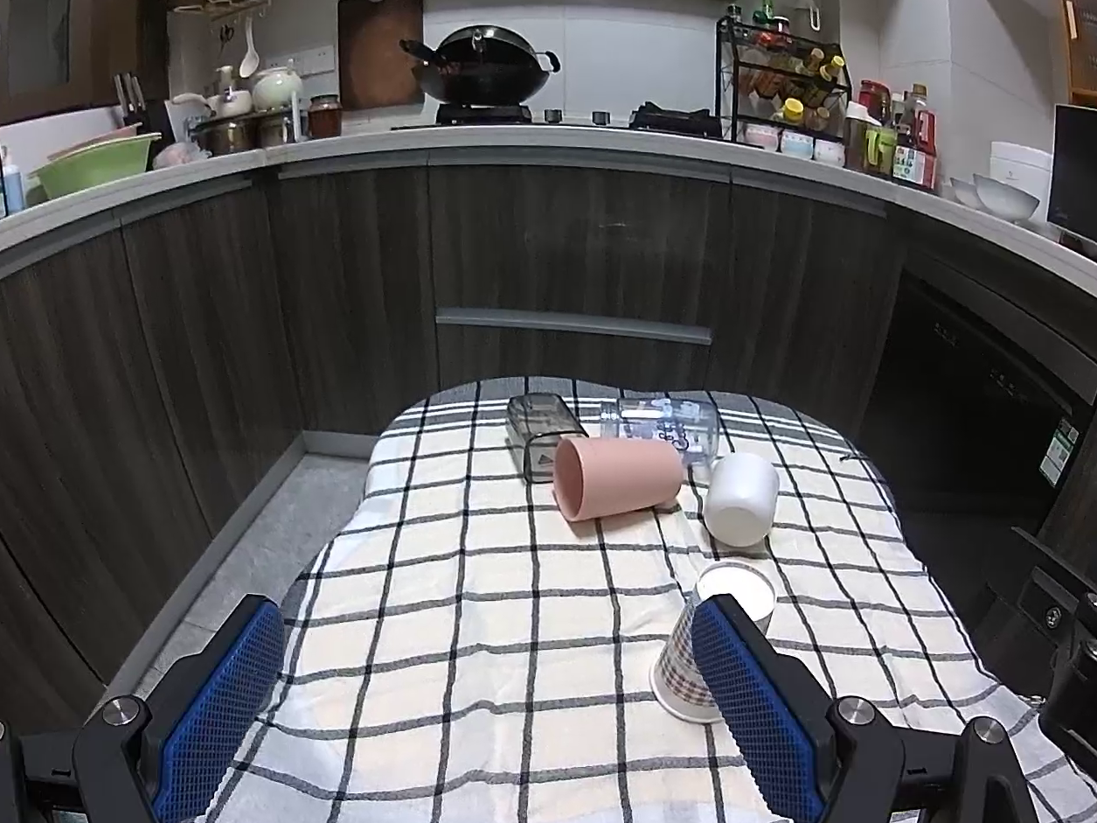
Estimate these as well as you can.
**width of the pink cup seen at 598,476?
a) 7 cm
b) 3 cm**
a

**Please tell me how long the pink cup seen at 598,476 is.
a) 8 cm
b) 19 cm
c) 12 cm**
c

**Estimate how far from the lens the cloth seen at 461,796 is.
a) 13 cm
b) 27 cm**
b

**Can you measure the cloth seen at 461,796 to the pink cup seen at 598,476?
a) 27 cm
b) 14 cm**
a

